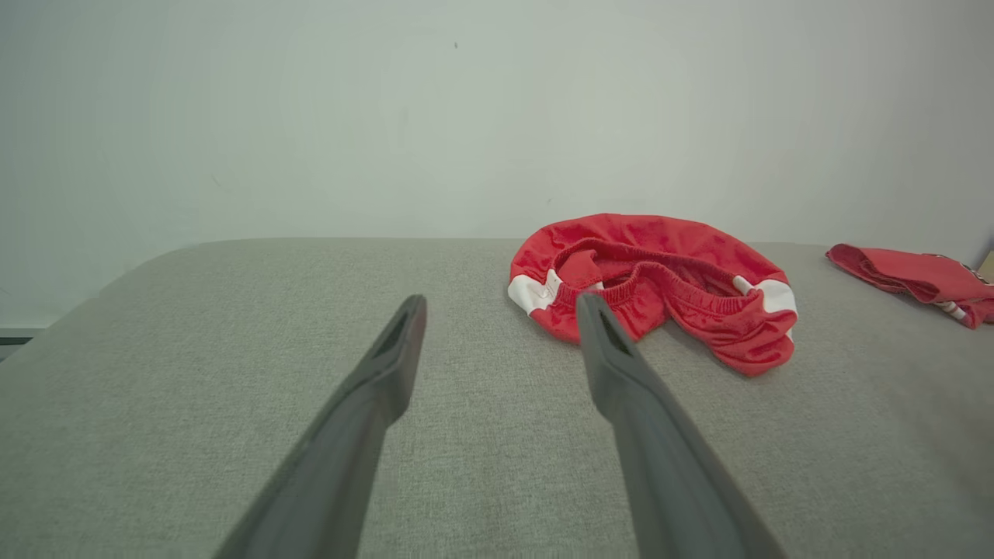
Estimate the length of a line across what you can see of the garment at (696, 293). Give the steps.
Actual span ≈ 21.6 cm
Opposite edges: (513, 259), (796, 313)
Span in the image = √((796 − 513)² + (313 − 259)²) = 288 px
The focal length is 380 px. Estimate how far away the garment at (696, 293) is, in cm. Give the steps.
Depth = focal length × actual span ÷ span in the image = 380 × 21.6 ÷ 288 = 28.5 cm
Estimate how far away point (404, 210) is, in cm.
67.2
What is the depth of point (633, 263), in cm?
33.2
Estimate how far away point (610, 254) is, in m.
0.338
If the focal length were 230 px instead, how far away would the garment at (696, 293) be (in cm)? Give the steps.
Depth = focal length × actual span ÷ span in the image = 230 × 21.6 ÷ 288 = 17.2 cm
